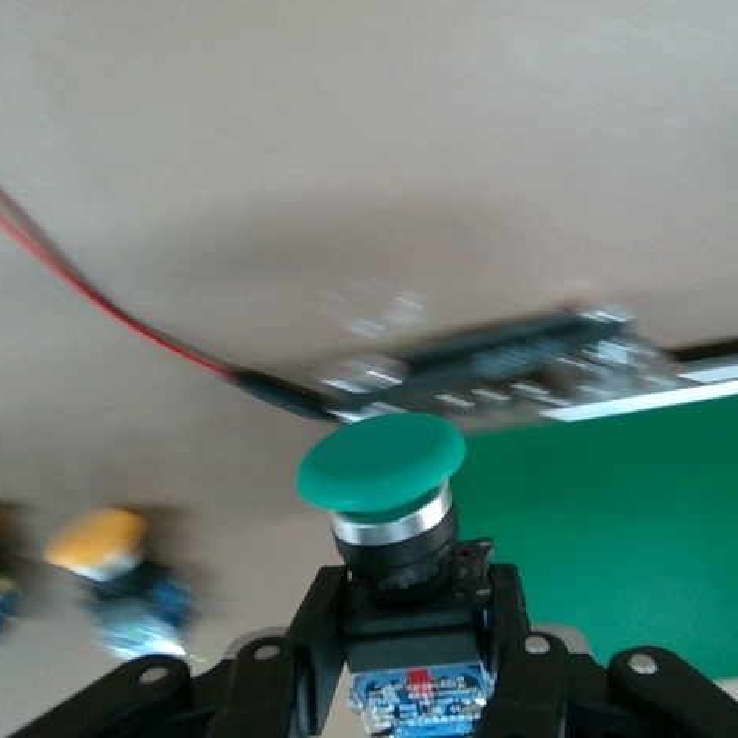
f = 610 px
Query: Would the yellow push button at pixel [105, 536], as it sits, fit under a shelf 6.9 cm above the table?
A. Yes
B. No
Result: A.
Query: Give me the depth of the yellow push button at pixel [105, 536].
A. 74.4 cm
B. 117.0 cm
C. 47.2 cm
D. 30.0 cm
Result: D.
